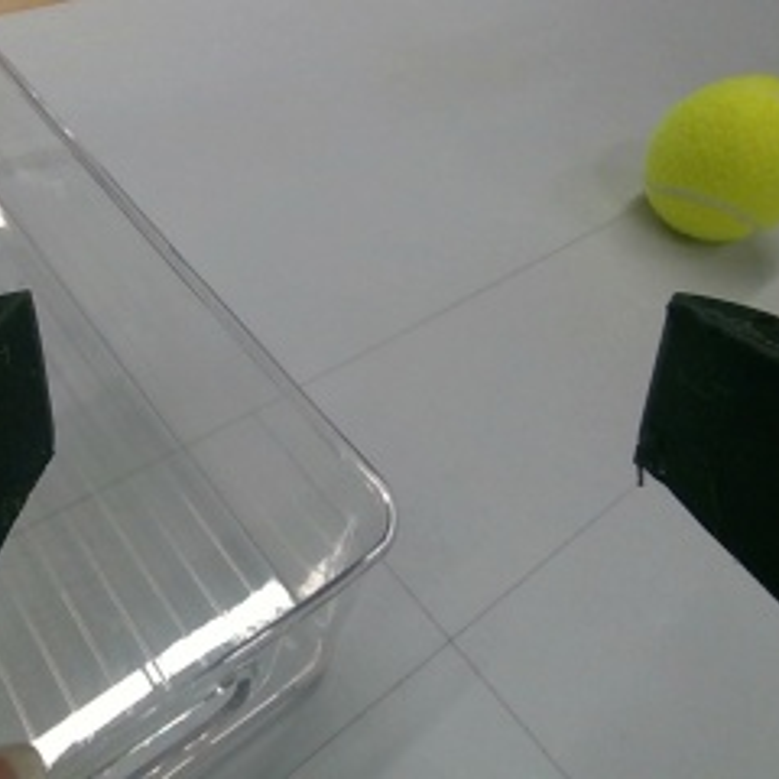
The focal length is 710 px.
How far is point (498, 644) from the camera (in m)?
0.19
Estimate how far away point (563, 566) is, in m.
0.20
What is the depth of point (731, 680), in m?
0.19
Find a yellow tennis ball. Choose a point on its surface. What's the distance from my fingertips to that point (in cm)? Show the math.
Where the fingertips would meet: at (333, 359), depth ≈ 10.8 cm
Yellow tennis ball: at (738, 157), depth ≈ 27.2 cm
Ahead = object depth − fingertip depth = 27.2 − 10.8 = 16.4 cm
Right of the fingertips ≈ 16.5 cm
Down from the fingertips ≈ -8.6 cm
Total distance = √(ahead² + right² + down²) = √(16.4² + 16.5² + (-8.6)²) = 24.8 cm
